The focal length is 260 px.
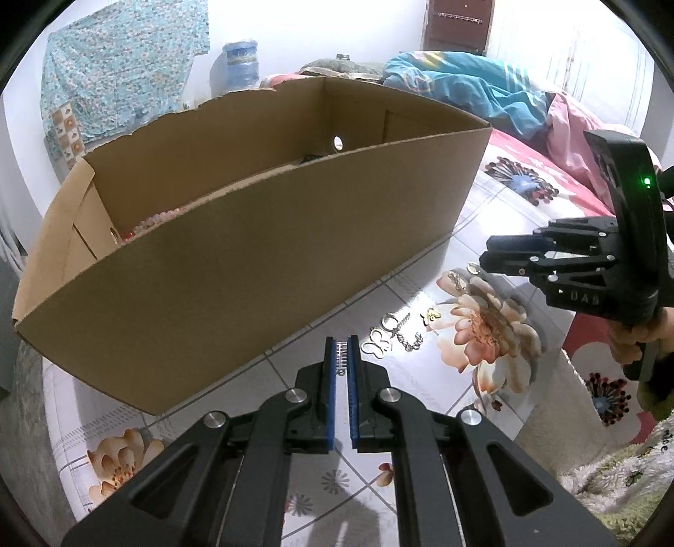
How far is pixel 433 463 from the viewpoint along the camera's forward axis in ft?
0.162

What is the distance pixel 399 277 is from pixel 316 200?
12.1 cm

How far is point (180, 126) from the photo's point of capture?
0.616ft

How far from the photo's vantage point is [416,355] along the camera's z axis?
158 mm

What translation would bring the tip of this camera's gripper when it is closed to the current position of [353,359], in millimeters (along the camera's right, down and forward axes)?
(7, -5, -31)

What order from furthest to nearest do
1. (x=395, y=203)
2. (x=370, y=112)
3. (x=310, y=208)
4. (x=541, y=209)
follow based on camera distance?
1. (x=541, y=209)
2. (x=370, y=112)
3. (x=395, y=203)
4. (x=310, y=208)

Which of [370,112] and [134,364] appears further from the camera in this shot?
[370,112]

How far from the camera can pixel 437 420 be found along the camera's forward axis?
70 mm

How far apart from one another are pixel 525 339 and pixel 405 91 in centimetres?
24.2

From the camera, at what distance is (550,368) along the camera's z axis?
14.7 centimetres

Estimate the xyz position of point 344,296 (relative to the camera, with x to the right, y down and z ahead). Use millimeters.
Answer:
(5, 8, 174)

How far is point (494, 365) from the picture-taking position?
152 millimetres

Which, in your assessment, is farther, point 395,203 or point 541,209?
point 541,209

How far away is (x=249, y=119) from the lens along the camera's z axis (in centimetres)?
23.3

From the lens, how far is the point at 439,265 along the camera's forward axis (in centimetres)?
20.7

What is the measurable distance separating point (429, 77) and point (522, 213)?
22.43 inches

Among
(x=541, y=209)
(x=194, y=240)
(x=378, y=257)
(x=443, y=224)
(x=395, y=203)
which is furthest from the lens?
(x=541, y=209)

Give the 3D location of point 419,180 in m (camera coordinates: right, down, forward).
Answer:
(0.045, -0.057, 0.130)

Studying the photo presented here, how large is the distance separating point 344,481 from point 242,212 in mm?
137

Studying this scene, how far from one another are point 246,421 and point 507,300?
0.212m

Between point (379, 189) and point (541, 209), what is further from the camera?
point (541, 209)

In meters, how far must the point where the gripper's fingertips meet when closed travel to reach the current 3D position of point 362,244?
0.059

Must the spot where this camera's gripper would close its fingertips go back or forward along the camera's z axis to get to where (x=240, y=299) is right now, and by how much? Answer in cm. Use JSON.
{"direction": "back", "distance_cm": 2.7}

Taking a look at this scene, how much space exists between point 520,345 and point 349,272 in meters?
0.146

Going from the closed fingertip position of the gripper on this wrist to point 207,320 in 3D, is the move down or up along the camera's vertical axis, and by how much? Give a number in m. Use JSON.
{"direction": "up", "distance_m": 0.019}

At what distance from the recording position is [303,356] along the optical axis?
0.155m

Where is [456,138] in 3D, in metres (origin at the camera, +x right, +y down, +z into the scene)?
(0.069, -0.085, 0.122)
